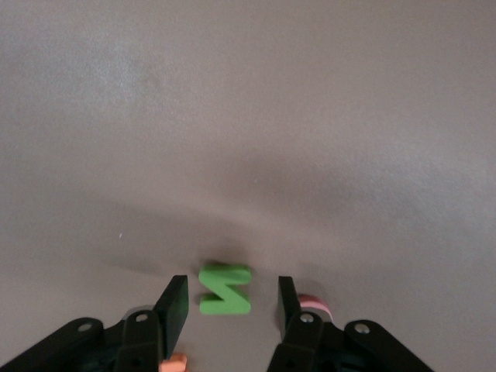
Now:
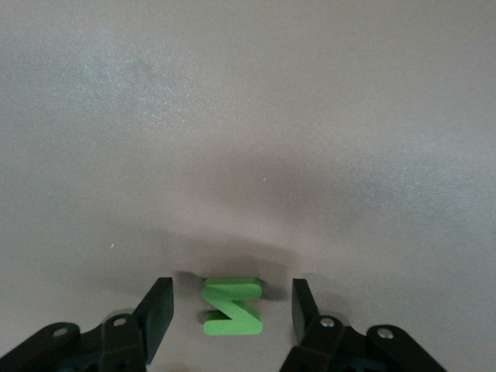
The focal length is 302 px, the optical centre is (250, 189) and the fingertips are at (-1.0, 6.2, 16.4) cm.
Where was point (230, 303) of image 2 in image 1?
[223, 287]
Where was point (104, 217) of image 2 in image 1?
[113, 210]
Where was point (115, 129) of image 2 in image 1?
[126, 133]
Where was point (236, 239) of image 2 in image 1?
[230, 231]
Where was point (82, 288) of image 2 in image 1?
[93, 272]
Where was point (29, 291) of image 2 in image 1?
[45, 273]
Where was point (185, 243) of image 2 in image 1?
[185, 234]
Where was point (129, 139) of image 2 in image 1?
[138, 143]
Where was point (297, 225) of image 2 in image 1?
[282, 221]
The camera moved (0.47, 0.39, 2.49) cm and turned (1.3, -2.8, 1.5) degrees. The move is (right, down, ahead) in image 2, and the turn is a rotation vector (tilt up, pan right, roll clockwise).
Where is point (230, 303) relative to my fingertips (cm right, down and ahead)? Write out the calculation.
Match in image 1: (223, 287)
Lens distortion: small
Without the rotation = (223, 287) rotated by (-1.3, 2.8, -1.5) degrees = (240, 295)
Disparity in x = 240 - 230 = 10 px
Pixels from centre = 240 - 250 = -10 px
Depth = (focal length * move right - pixels from centre * move ahead) / disparity = (302 * 0.47 - (-10) * 2.49) / 10 = (141.94 - (-24.9)) / 10 = 166.84 / 10 = 16.7 cm
Right of the camera = (x - centre x) * depth / focal length = (230 - 250) * 16.7 / 302 = -1.1 cm
Down from the camera = (y - centre y) * depth / focal length = (303 - 189) * 16.7 / 302 = 6.3 cm
From the fingertips = (right, down, depth) - fingertips = (-1.1, 6.3, 16.7) - (-1.0, 6.2, 16.4) = (-0.1, 0.1, 0.3) cm
Would the fingertips close on that exact spot? yes
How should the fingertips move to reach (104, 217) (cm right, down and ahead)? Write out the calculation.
Match in image 1: (113, 210)
Lens distortion: small
Without the rotation = (113, 210) rotated by (-1.3, 2.8, -1.5) degrees = (131, 220)
Disparity in x = 131 - 104 = 27 px
Pixels from centre = 131 - 250 = -119 px
Depth = (focal length * move right - pixels from centre * move ahead) / disparity = (302 * 0.47 - (-119) * 2.49) / 27 = (141.94 - (-296.31)) / 27 = 438.25 / 27 = 16.2 cm
Right of the camera = (x - centre x) * depth / focal length = (104 - 250) * 16.2 / 302 = -7.8 cm
Down from the camera = (y - centre y) * depth / focal length = (217 - 189) * 16.2 / 302 = 1.5 cm
From the fingertips = (right, down, depth) - fingertips = (-7.8, 1.5, 16.2) - (-1.0, 6.2, 16.4) = (-6.8, -4.7, -0.2) cm
Would the fingertips close on that exact spot? no
